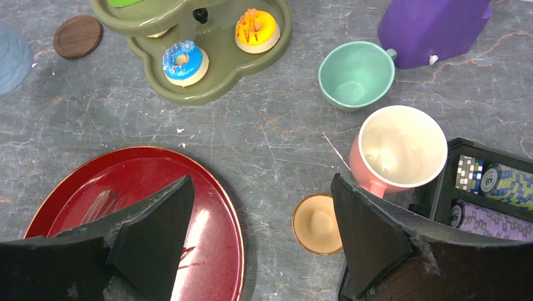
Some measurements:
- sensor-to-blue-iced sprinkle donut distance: 15.5in
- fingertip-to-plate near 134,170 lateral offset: 7.4in to the left
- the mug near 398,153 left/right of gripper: right
